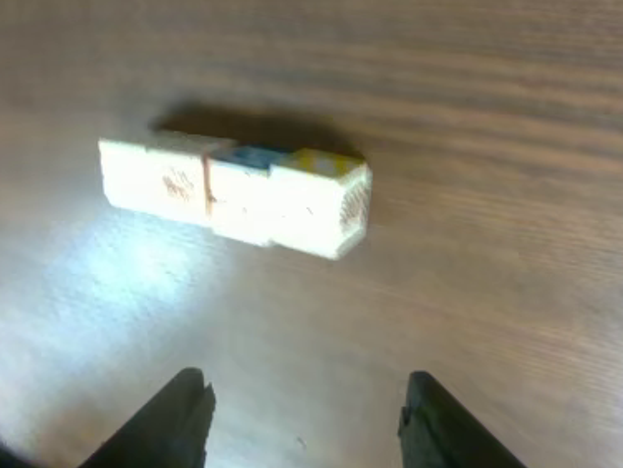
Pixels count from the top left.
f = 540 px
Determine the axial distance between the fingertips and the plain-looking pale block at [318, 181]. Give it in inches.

About 4.5 in along the axis.

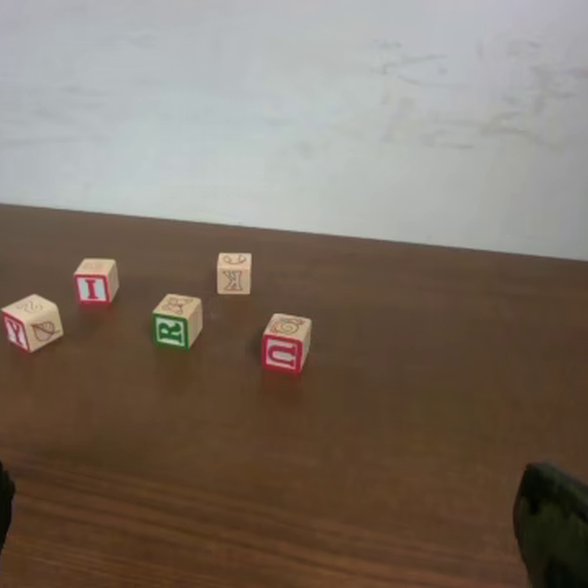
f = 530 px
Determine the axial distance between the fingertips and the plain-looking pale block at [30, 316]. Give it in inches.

About 11.2 in along the axis.

